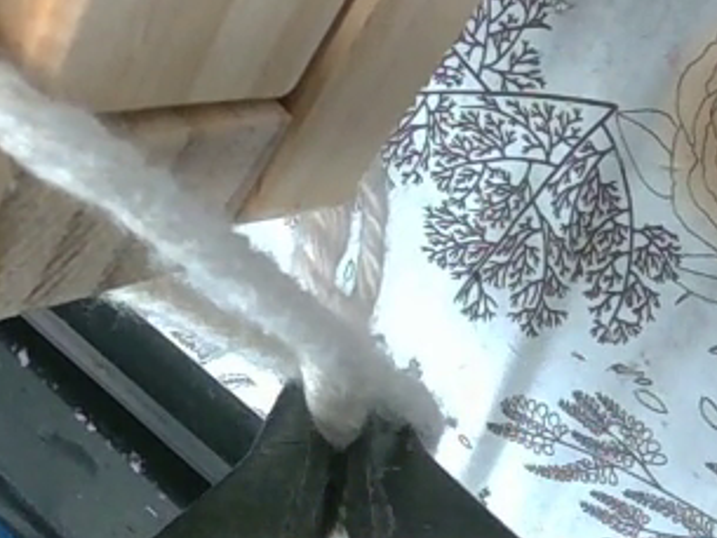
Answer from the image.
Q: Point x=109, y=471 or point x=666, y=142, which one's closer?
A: Point x=666, y=142 is closer.
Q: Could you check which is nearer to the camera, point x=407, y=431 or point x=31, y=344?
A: The closer one is point x=407, y=431.
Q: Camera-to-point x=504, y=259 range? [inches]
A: The camera is 7.2 inches from point x=504, y=259.
